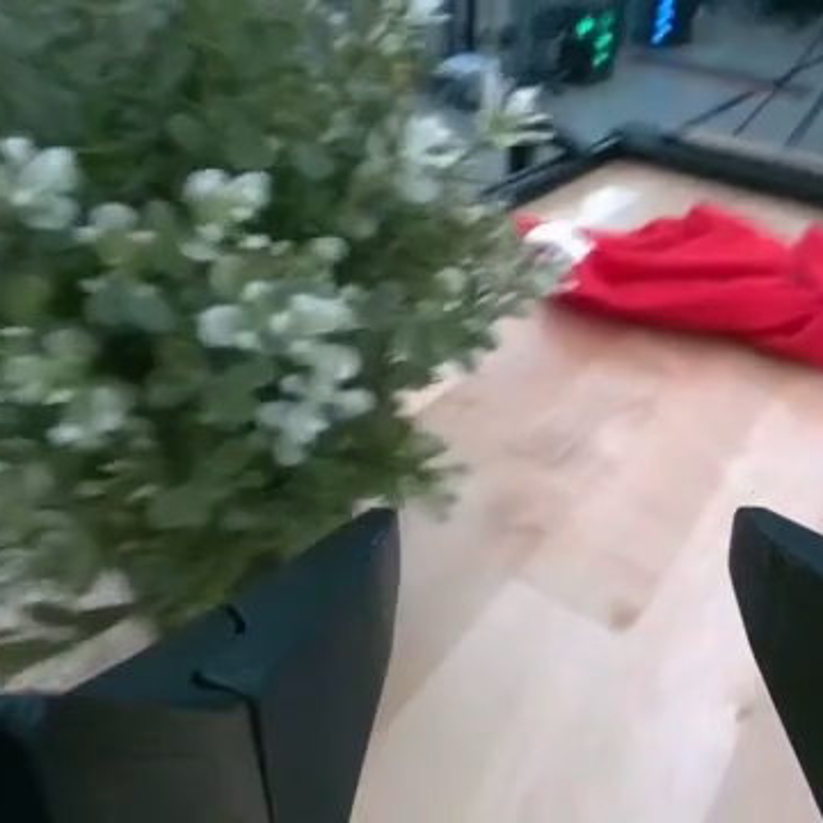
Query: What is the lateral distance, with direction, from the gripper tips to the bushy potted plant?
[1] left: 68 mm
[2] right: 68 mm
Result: 1
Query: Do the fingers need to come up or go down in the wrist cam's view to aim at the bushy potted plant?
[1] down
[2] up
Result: 2
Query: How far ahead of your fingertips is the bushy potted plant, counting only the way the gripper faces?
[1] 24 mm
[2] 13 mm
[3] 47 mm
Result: 2
